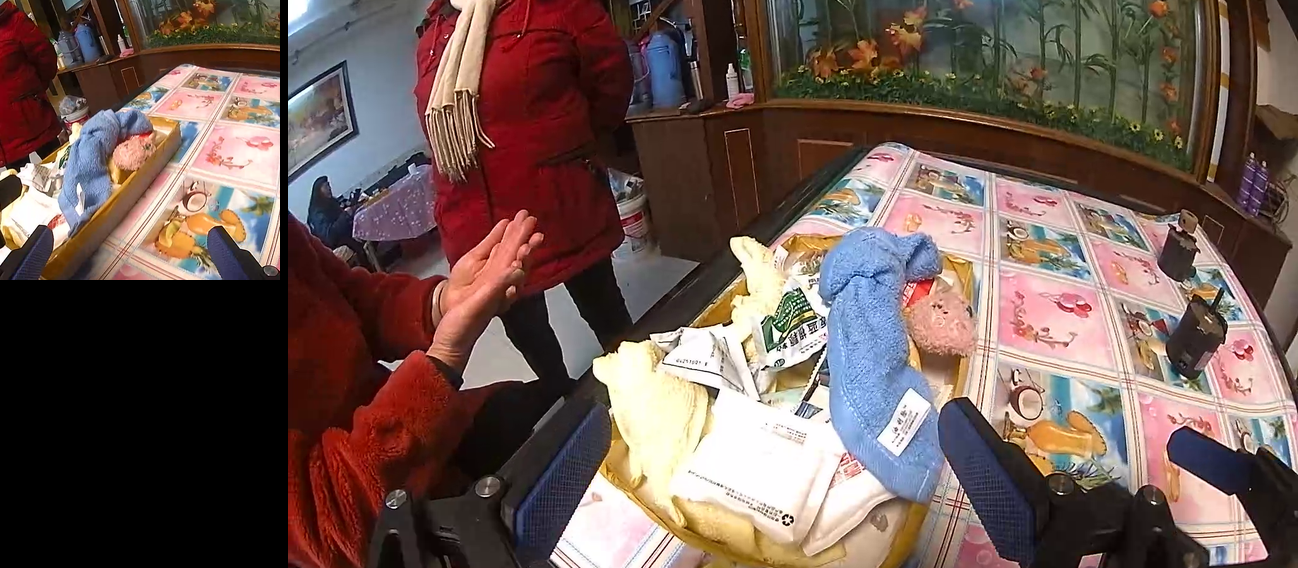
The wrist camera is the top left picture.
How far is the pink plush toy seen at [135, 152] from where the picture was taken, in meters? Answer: Roughly 0.254 meters.
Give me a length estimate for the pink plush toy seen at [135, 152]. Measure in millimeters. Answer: Roughly 58 millimeters.
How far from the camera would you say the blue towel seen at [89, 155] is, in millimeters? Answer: Roughly 254 millimeters.
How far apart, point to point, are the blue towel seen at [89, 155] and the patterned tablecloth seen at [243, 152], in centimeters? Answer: Roughly 22.7 centimeters.
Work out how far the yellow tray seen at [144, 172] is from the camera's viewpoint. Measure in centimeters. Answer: Roughly 26.2 centimeters.
